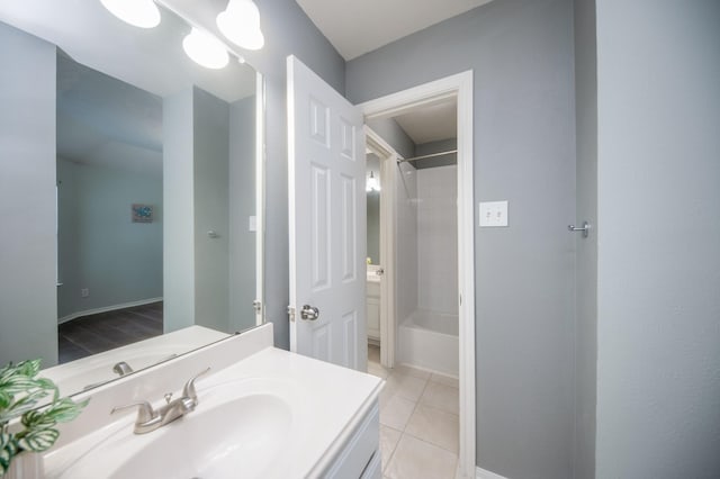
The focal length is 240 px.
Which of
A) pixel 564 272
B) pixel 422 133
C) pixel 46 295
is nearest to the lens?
pixel 46 295

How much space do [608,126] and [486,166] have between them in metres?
0.50

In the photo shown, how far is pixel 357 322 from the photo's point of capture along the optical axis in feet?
4.84

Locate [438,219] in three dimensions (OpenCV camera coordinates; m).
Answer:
(0.95, -0.24, 2.96)

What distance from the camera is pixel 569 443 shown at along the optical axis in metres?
1.09

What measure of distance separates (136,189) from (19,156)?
0.21m

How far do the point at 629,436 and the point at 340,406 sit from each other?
2.92 feet

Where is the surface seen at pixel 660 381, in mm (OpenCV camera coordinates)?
(875, 414, 711)

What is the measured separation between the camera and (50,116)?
57 centimetres

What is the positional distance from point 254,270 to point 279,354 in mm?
362

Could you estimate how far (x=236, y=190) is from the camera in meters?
1.01

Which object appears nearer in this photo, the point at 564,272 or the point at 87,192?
the point at 87,192

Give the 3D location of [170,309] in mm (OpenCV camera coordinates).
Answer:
(-610, 226, 787)

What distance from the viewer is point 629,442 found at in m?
0.74

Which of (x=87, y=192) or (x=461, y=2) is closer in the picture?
(x=87, y=192)

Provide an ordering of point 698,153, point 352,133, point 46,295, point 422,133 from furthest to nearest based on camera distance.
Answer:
point 422,133, point 352,133, point 698,153, point 46,295

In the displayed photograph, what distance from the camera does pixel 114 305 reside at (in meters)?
0.70

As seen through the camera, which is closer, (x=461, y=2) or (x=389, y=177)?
(x=461, y=2)

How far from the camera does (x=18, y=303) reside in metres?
0.53

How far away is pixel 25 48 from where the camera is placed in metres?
0.55

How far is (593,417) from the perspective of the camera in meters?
0.83

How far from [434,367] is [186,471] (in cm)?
208

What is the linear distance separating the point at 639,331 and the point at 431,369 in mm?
1794
